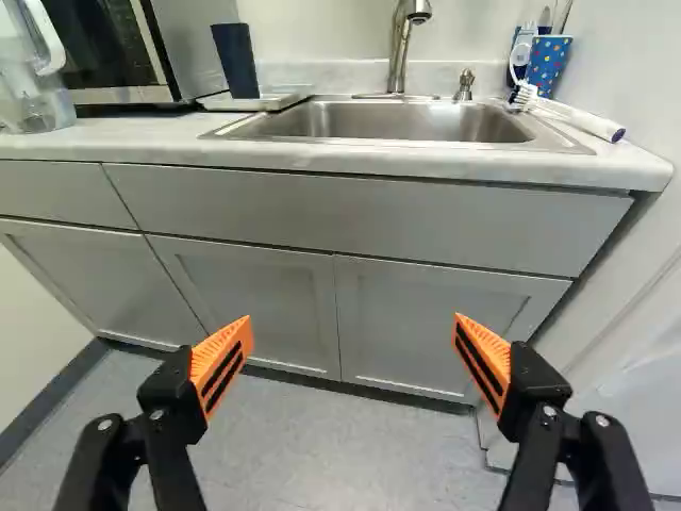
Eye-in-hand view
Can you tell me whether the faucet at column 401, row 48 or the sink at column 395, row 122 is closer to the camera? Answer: the faucet
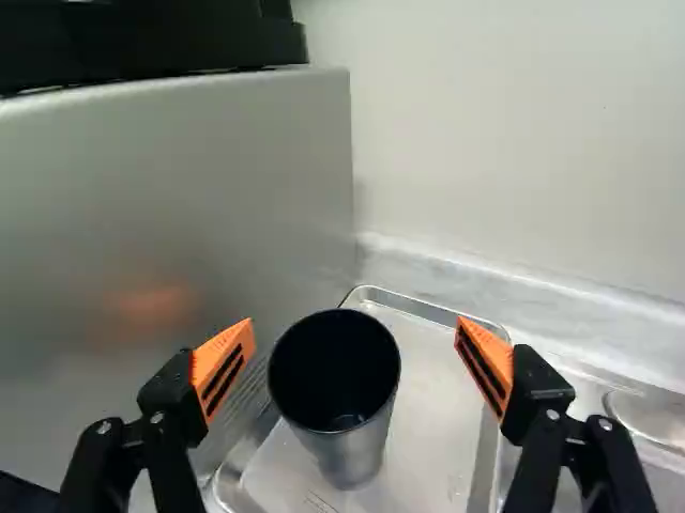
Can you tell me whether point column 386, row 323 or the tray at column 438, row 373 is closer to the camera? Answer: the tray at column 438, row 373
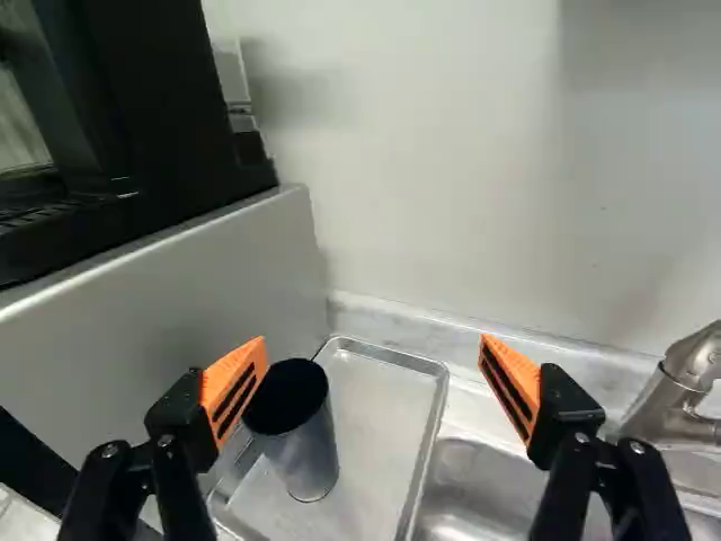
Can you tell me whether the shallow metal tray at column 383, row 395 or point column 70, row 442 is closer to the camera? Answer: point column 70, row 442
